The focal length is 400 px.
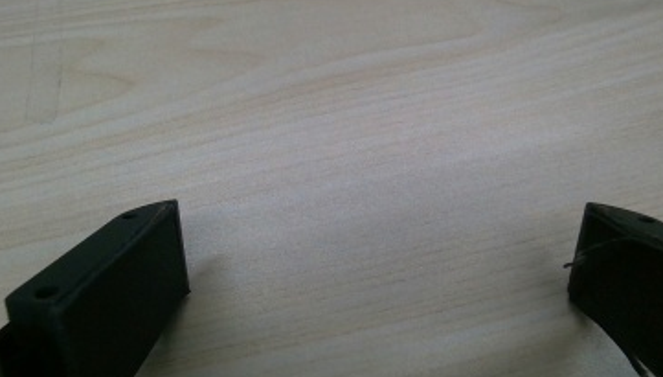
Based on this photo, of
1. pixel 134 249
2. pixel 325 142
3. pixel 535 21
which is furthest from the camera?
pixel 535 21

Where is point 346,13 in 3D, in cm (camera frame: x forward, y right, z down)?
(14.3, 0.5, -6.2)

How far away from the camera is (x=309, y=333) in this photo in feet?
0.309

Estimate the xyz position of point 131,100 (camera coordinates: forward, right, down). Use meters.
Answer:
(0.128, -0.063, -0.028)

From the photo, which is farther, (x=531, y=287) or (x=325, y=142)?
(x=325, y=142)

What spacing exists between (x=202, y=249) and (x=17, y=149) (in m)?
0.068

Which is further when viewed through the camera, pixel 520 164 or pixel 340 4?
pixel 340 4

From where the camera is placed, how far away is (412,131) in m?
0.119

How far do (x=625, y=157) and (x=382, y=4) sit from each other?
0.094 meters

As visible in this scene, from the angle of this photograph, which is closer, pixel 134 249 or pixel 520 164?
pixel 134 249

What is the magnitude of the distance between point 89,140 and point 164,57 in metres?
0.037

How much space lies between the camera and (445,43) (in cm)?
13.5

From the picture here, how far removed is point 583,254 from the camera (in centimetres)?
8.0

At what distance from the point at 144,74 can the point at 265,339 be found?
0.094 m

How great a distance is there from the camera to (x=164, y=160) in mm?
117

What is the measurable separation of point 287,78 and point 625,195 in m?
0.105

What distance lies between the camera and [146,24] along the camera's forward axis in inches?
5.64

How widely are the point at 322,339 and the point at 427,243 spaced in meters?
0.036

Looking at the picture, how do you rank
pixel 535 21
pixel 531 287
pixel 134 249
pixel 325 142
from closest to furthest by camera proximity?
pixel 134 249, pixel 531 287, pixel 325 142, pixel 535 21

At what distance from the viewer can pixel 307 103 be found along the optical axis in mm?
125

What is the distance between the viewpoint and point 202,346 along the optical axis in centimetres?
9.4

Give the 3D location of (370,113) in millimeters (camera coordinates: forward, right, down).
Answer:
(123, 12, -23)

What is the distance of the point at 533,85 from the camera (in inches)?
4.96
